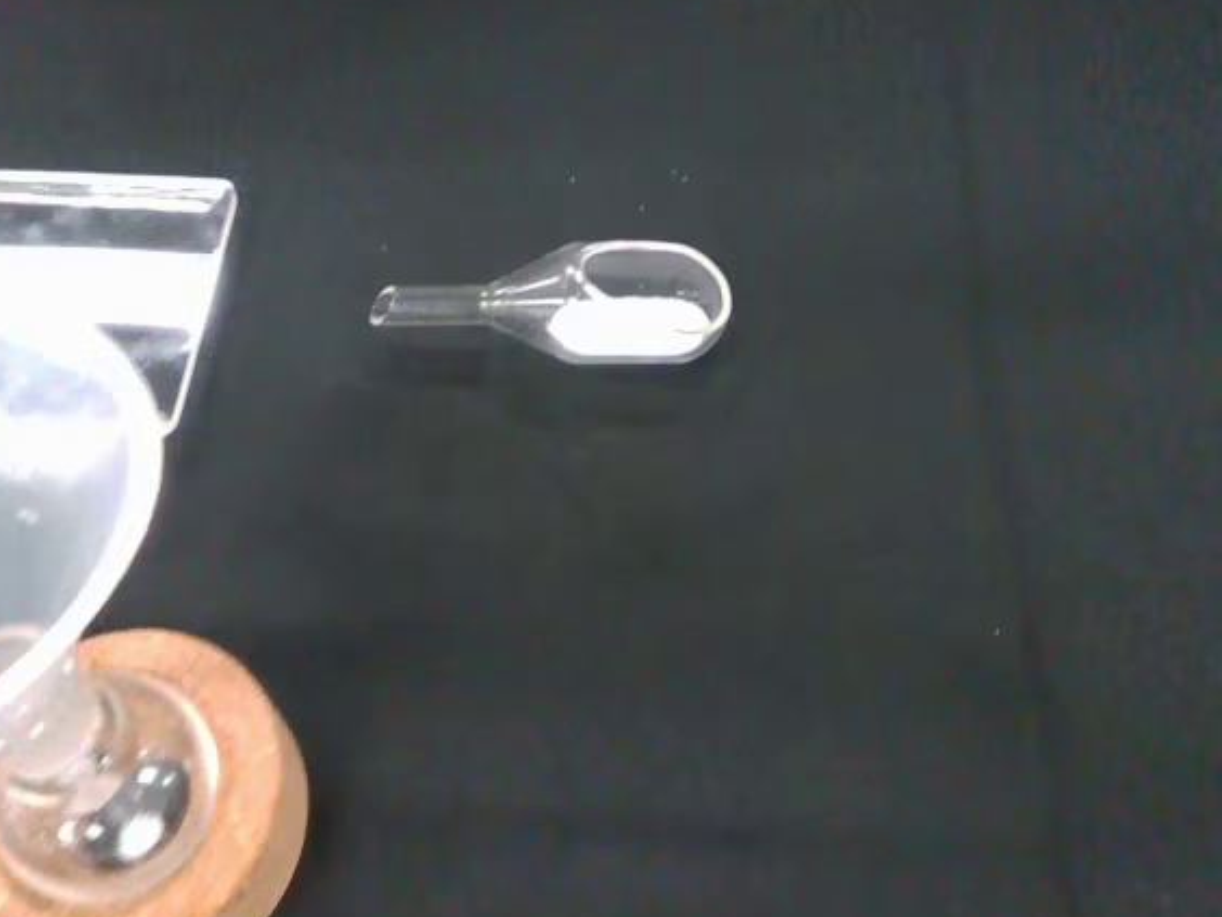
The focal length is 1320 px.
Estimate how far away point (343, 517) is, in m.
0.38
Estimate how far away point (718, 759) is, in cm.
33.2
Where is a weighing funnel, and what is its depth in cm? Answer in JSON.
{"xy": [627, 308], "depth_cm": 39.2}
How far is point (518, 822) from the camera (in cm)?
32.7
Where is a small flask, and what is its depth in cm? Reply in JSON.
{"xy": [74, 796], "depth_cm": 28.9}
